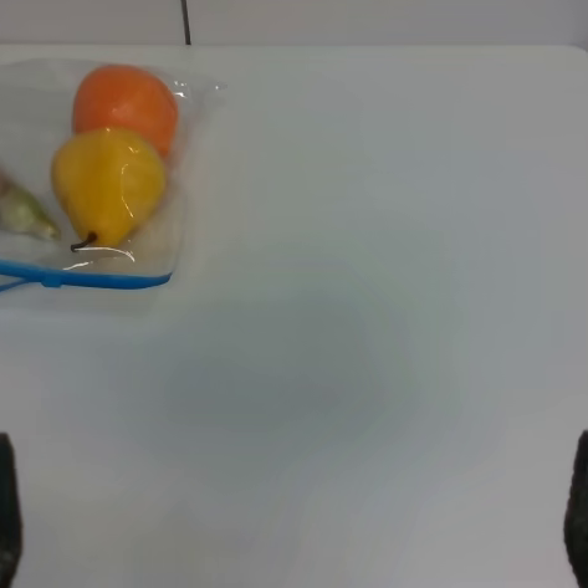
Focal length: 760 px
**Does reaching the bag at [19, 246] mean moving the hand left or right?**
Going by the photo, left.

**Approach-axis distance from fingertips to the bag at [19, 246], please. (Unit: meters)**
0.399 meters ahead.

